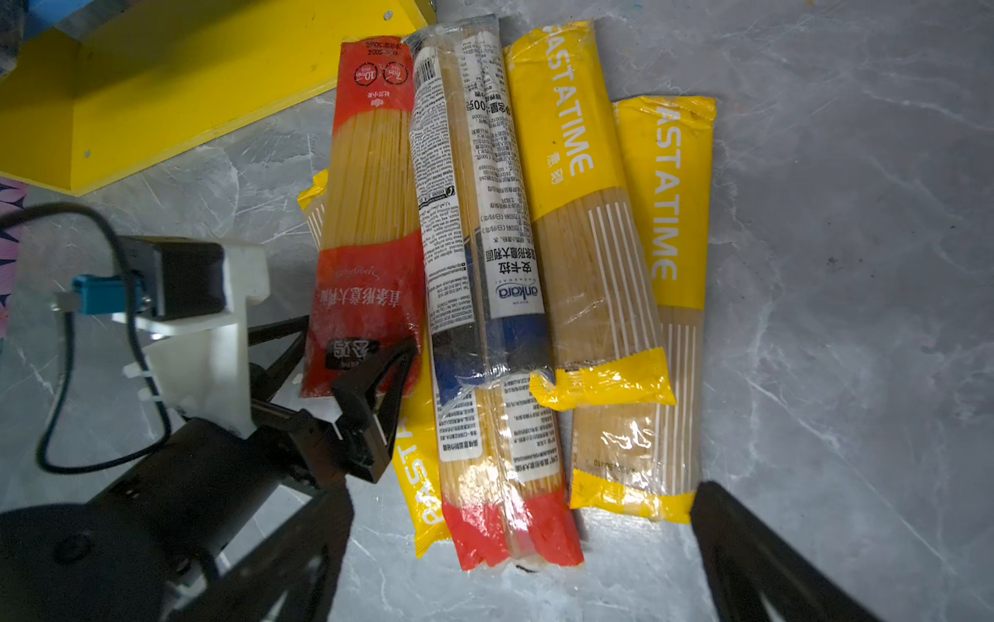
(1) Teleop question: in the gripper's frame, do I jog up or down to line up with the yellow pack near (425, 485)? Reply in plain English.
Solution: It's down.
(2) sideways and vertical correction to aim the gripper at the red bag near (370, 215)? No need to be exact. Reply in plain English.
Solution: Correction is 4in left and 1in up.
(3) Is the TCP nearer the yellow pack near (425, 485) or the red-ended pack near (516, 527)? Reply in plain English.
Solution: Closer one's the red-ended pack.
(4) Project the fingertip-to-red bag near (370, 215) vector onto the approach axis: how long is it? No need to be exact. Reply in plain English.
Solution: Approximately 8in.
